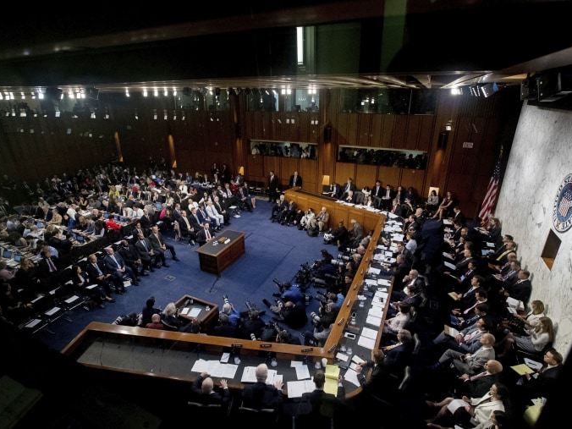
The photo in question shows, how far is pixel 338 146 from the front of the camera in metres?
13.8

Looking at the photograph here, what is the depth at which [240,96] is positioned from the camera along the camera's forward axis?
14.6 m

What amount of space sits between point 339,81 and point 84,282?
23.9 feet

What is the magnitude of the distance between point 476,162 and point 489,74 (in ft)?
29.6

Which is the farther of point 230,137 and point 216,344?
point 230,137

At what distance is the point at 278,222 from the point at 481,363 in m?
8.06

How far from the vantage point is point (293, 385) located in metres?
4.34

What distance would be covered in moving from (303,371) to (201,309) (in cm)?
261

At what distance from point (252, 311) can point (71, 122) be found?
16831 millimetres

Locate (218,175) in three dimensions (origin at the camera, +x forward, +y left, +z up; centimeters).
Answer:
(1586, 340, 196)

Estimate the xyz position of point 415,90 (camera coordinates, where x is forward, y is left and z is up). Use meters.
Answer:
(11.75, -4.71, 4.55)

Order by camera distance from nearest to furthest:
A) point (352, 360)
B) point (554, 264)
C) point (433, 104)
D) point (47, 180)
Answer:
point (352, 360), point (554, 264), point (433, 104), point (47, 180)

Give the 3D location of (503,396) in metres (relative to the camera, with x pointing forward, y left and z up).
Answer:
(3.82, -2.55, -2.14)

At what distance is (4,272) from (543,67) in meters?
10.0

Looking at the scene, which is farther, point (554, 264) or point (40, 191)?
point (40, 191)

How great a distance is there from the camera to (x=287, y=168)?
14831 mm

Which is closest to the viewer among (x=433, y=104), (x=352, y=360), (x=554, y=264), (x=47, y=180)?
(x=352, y=360)

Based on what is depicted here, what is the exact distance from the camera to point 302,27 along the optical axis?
1578mm

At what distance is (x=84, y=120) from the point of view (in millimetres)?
17176

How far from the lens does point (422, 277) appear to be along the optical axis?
6635 mm

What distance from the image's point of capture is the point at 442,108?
11462 mm

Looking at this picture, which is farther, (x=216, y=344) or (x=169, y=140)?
(x=169, y=140)

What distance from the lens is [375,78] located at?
2.96 meters
